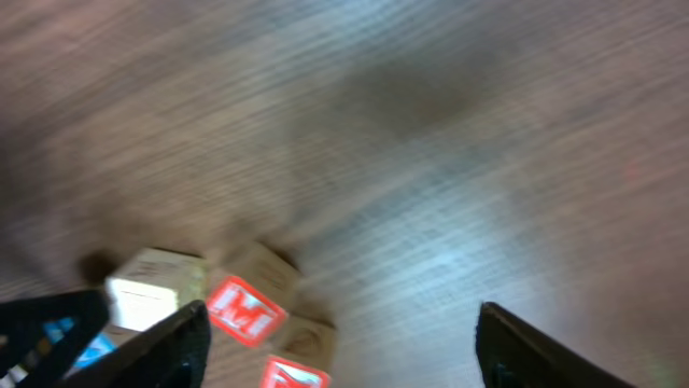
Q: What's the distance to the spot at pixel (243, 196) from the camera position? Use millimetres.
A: 170 millimetres.
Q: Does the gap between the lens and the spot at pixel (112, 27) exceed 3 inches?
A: Yes.
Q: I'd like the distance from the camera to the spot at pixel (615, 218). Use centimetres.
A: 15 centimetres.
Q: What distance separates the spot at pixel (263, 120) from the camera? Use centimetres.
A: 16 centimetres.
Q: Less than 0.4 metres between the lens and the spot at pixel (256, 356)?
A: Yes.
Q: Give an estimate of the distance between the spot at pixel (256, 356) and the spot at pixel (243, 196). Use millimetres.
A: 102 millimetres.
